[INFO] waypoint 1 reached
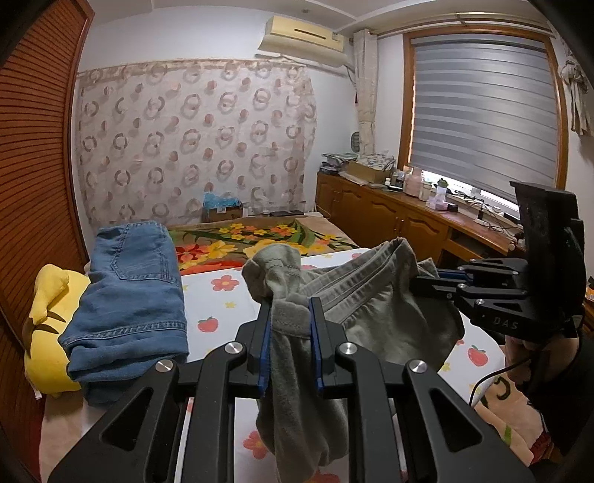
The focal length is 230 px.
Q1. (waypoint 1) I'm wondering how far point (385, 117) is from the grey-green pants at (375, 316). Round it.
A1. Estimated: 2.4 m.

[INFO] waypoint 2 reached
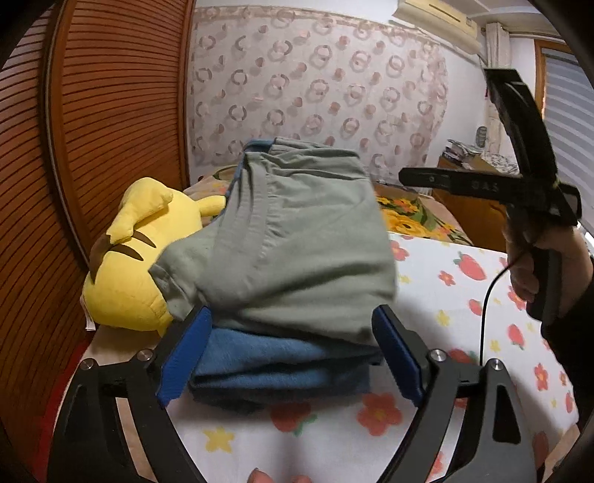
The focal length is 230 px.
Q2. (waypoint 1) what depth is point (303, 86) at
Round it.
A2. 1.9 m from the camera.

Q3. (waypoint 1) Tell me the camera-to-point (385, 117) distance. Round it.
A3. Somewhere near 1.9 m.

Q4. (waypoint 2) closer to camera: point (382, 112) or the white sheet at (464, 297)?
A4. The closer one is the white sheet at (464, 297).

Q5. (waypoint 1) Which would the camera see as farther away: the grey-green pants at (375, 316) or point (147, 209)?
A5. Point (147, 209) is further away.

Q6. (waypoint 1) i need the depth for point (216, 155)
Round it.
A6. It's roughly 1.9 m from the lens.

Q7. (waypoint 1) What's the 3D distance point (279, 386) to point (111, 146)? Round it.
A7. About 2.2 m, straight-line.

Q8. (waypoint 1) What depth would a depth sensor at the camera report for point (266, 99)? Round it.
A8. Roughly 1.8 m.

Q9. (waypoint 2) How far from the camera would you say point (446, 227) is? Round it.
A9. About 1.1 m.

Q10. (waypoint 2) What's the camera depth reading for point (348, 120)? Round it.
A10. The depth is 1.7 m.

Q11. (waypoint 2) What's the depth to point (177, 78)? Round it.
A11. Looks like 0.7 m.

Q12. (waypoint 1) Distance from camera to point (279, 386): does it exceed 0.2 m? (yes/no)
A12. no

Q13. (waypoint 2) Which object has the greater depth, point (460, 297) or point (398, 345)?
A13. Point (460, 297).

